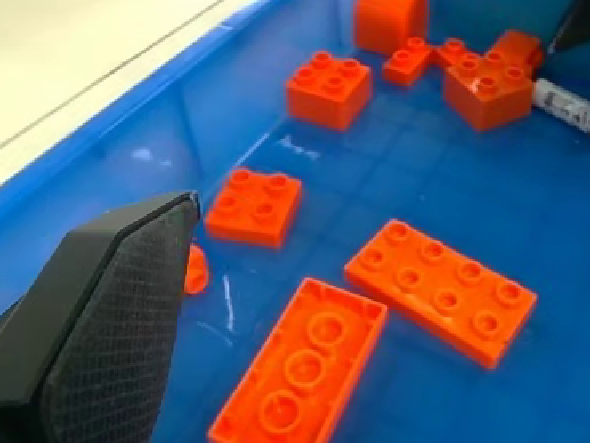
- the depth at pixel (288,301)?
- 22.6 centimeters.
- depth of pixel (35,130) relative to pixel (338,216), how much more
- 5.7 centimeters.
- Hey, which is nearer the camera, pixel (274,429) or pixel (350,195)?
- Pixel (274,429).
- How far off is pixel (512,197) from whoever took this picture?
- 25.2 centimeters.
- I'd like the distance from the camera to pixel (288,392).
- 18.8 centimeters.
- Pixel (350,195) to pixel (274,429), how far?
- 10.8 centimeters.
